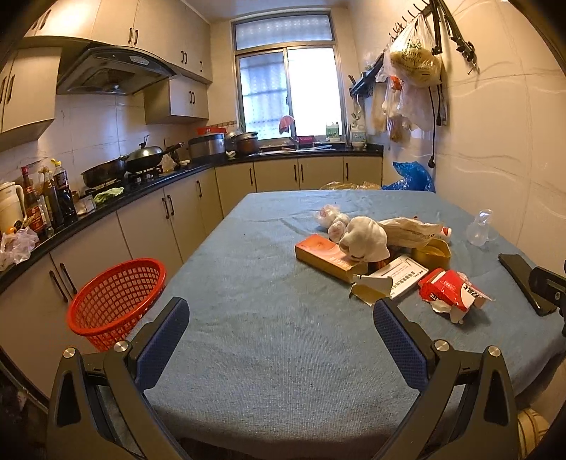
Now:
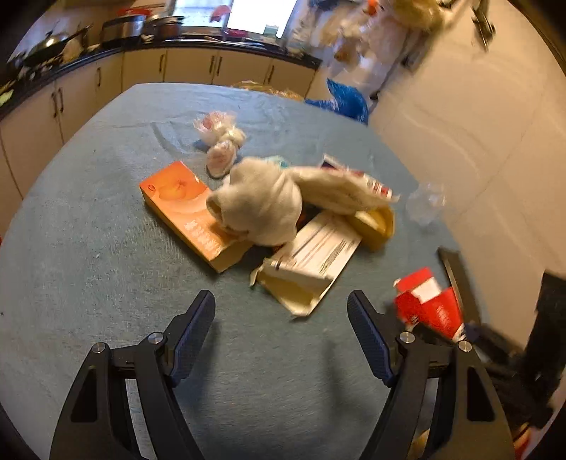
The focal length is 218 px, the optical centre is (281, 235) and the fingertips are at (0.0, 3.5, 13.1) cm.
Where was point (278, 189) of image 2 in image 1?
[371, 226]
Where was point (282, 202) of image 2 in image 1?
[375, 232]
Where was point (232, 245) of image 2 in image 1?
[357, 265]
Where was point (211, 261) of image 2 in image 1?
[347, 272]
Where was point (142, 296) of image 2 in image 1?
[308, 297]
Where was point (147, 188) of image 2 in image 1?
[301, 246]
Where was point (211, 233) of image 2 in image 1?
[343, 261]
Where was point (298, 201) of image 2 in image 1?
[383, 232]
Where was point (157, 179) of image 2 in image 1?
[306, 242]
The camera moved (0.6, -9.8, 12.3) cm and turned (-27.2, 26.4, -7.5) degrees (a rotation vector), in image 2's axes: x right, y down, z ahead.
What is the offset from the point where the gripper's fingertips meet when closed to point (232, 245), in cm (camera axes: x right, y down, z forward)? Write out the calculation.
Same point in image 1: (357, 265)
Lens distortion: small
With the camera's turn undone = (357, 265) rotated by (27.2, -26.4, 7.5) degrees = (255, 161)
Shift in y = 161 − 245 = -84 px
Pixels from centre = 161 − 235 = -74 px
Depth = (focal length × move down − pixels from centre × move ahead) ÷ shift = (218 × (-9.8) − (-74) × 12.3) ÷ (-84) = (-2136.4 − (-910.2)) ÷ (-84) = -1226.2 ÷ (-84) = 14.6 cm
Right of the camera = (x − centre x) × depth ÷ focal length = (232 − 281) × 14.6 ÷ 218 = -3.3 cm
Down from the camera = (y − centre y) × depth ÷ focal length = (245 − 235) × 14.6 ÷ 218 = 0.7 cm
Offset = (right, down, depth) − fingertips = (-3.3, 0.7, 14.6) − (0.0, 3.5, 13.1) = (-3.3, -2.8, 1.5) cm
Would the fingertips close on that exact spot? no
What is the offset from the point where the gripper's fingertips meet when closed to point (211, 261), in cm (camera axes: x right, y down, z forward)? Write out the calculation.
Same point in image 1: (347, 272)
Lens distortion: small
With the camera's turn undone = (347, 272) rotated by (27.2, -26.4, 7.5) degrees = (245, 166)
Shift in y = 166 − 261 = -95 px
Pixels from centre = 166 − 235 = -69 px
Depth = (focal length × move down − pixels from centre × move ahead) ÷ shift = (218 × (-9.8) − (-69) × 12.3) ÷ (-95) = (-2136.4 − (-848.7)) ÷ (-95) = -1287.7 ÷ (-95) = 13.6 cm
Right of the camera ≈ -4.5 cm
Down from the camera ≈ 1.7 cm
Offset = (right, down, depth) − fingertips = (-4.5, 1.7, 13.6) − (0.0, 3.5, 13.1) = (-4.5, -1.8, 0.5) cm
Would the fingertips close on that exact spot? maybe
